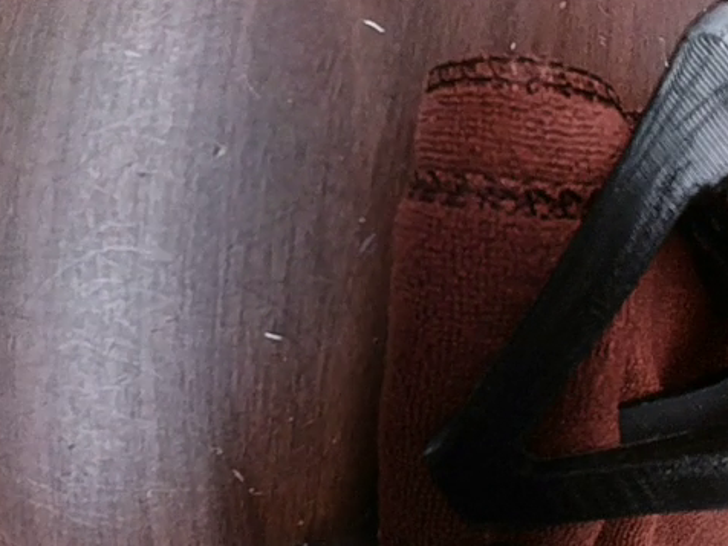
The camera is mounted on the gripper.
Q: what is distance of the spot at (x=494, y=484) to the camera
I need it in centimetres.
A: Estimated at 7.2 cm.
Q: Find the distance between the spot at (x=407, y=146) and the camera. I need it in centimetres.
A: About 9.9 cm from the camera.
Q: Please compute the straight-line distance between the spot at (x=594, y=435) and the spot at (x=401, y=54). I need it in centimetres.
A: About 7.9 cm.
